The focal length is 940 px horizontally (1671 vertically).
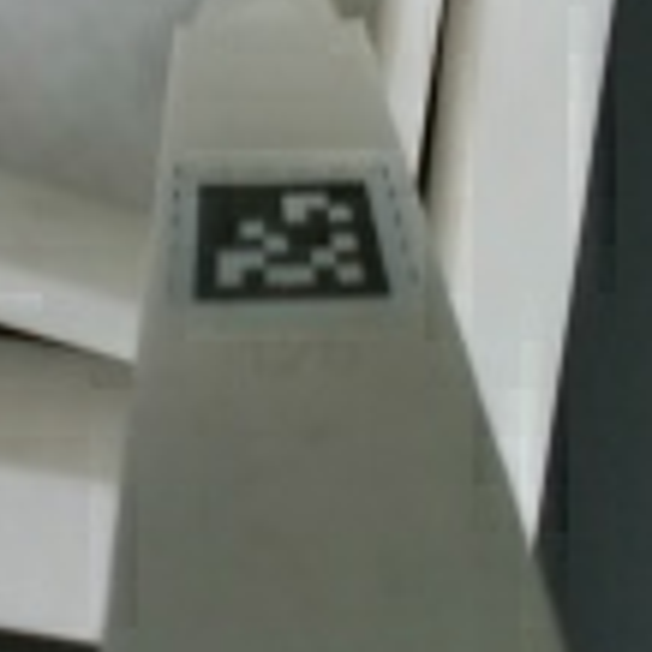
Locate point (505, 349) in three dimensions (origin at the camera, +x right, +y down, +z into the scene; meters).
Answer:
(0.032, 0.002, 0.176)

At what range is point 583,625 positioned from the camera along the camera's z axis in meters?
0.228

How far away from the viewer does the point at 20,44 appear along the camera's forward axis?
18.5 centimetres

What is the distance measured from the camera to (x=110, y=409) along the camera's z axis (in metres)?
0.192

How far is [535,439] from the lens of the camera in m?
0.180

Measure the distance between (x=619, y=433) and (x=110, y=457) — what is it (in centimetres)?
11.2

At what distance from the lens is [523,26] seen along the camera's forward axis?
16.2 centimetres

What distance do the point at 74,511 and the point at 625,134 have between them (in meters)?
0.119

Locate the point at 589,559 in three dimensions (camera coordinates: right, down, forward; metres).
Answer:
(0.060, 0.030, 0.224)

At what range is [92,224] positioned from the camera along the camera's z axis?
0.609ft

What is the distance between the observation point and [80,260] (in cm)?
17.6

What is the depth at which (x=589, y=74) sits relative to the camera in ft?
0.539

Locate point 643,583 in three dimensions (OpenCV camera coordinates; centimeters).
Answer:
(7.2, 3.3, 22.6)

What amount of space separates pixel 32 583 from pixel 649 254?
0.435 feet

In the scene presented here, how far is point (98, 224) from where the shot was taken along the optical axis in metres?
0.186
